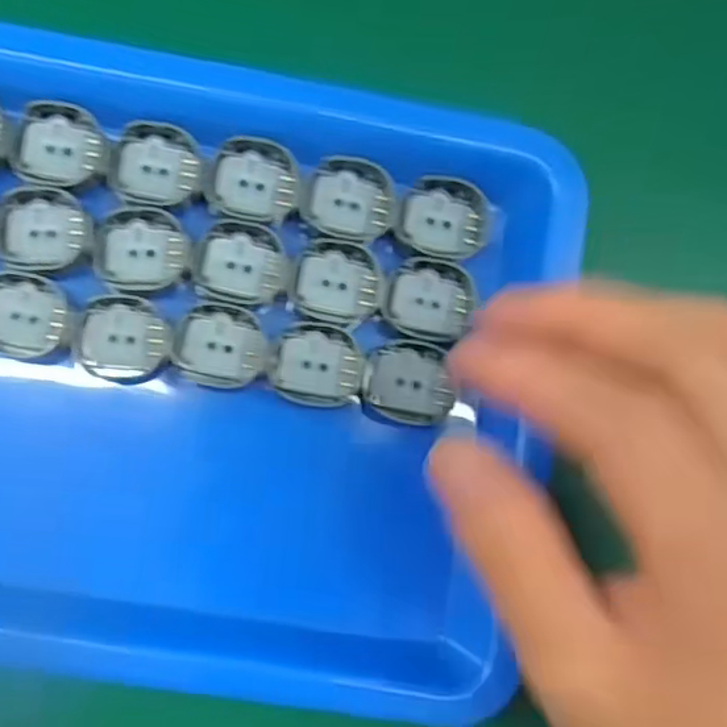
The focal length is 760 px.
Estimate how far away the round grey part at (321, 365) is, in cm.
22.8
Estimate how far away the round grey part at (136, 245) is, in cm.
22.9
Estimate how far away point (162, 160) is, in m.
0.23
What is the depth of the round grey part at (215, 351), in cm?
22.8
